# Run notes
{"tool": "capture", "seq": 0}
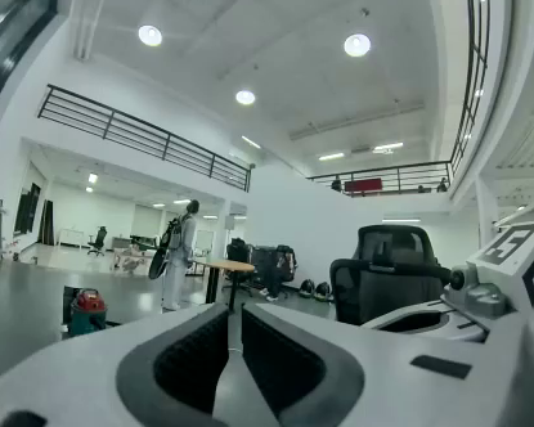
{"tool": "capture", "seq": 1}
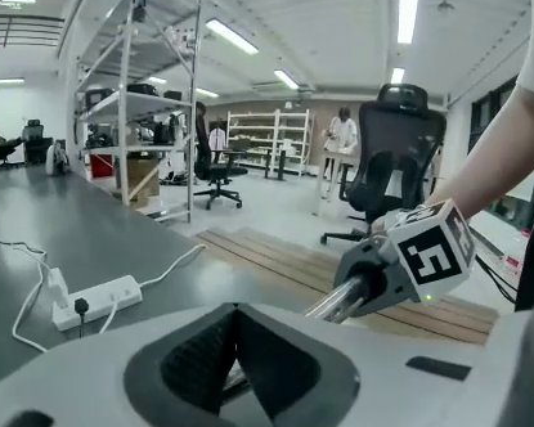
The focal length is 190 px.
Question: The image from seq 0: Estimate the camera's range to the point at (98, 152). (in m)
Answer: 3.0 m

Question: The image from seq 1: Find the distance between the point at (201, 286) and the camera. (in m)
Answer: 0.5 m

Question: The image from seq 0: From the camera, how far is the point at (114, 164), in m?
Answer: 3.3 m

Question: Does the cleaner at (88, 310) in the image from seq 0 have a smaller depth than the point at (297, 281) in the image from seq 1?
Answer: no

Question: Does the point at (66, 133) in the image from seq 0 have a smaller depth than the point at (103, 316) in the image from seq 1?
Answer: no

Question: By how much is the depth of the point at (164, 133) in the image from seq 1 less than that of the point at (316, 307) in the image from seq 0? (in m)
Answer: 2.3 m

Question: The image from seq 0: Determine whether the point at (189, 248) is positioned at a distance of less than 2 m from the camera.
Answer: no

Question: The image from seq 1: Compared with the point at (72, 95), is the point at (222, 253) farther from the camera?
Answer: no

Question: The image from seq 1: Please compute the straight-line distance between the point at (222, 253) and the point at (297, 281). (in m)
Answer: 0.4 m

